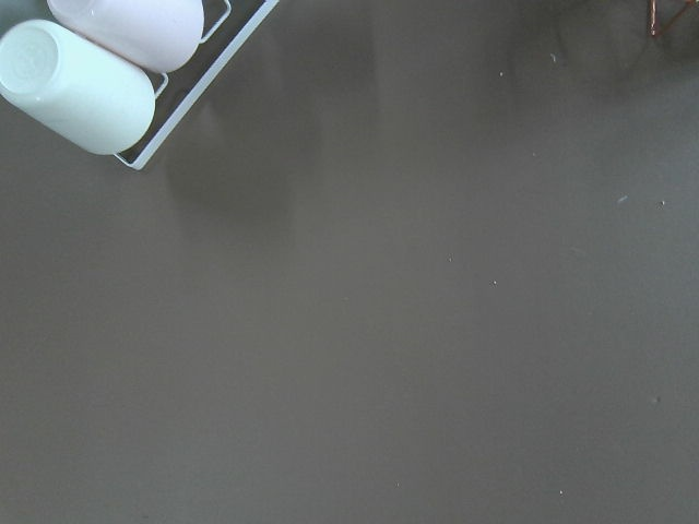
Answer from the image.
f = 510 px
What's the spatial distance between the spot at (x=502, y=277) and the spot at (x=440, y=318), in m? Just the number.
0.061
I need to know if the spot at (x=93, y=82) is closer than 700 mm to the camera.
yep
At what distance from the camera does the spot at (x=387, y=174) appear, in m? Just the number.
0.421
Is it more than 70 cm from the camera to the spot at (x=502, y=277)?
nope
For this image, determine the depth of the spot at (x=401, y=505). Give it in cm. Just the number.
40.6
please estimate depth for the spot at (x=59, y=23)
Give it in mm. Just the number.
307
